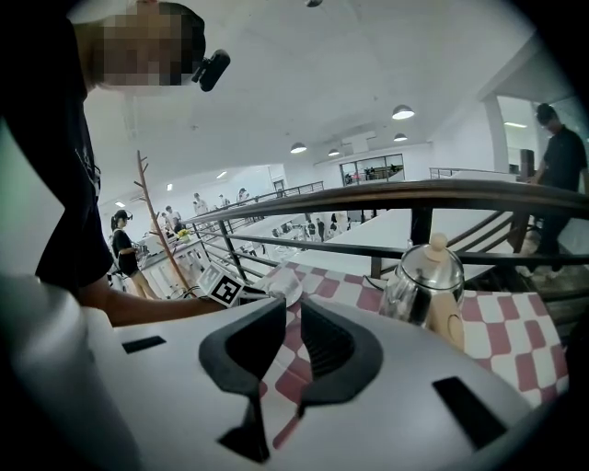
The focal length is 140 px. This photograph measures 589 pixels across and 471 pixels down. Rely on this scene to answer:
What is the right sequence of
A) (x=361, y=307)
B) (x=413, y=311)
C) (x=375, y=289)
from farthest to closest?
(x=375, y=289)
(x=361, y=307)
(x=413, y=311)

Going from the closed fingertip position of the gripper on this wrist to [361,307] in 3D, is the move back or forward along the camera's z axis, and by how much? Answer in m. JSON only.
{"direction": "forward", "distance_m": 0.219}

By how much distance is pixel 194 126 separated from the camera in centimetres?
233.7

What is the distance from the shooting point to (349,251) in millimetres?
525

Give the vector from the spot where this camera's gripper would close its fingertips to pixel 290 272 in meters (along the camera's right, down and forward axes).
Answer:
(-0.015, 0.112, 0.456)

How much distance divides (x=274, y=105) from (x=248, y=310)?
169.64 inches

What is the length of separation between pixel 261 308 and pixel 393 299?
0.705 feet

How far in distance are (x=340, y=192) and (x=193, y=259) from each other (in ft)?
11.449

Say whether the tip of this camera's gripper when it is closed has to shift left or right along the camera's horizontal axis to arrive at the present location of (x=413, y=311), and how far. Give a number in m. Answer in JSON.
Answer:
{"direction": "right", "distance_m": 0.173}

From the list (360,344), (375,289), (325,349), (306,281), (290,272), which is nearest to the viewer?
(360,344)

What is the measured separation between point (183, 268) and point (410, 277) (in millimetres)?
4012

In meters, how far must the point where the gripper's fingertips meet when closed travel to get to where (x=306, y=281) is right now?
0.405

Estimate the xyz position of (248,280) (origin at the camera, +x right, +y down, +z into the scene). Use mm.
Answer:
(-513, 519, 1443)

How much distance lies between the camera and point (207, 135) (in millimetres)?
2797

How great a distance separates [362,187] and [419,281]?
0.326m

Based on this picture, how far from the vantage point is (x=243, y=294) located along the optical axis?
331 mm

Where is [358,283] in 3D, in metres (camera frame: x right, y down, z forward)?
(0.202, 0.163, 0.410)

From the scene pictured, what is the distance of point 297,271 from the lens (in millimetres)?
554

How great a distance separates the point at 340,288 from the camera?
413 mm

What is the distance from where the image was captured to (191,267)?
2735mm

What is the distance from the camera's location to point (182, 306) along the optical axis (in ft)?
0.810

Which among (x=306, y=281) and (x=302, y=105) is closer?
(x=306, y=281)

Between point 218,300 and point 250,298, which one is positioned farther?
point 250,298

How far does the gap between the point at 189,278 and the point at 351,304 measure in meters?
3.070

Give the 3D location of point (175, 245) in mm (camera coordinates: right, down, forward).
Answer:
(-1721, 173, 1621)

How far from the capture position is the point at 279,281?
19.97 inches

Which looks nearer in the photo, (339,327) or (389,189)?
(339,327)
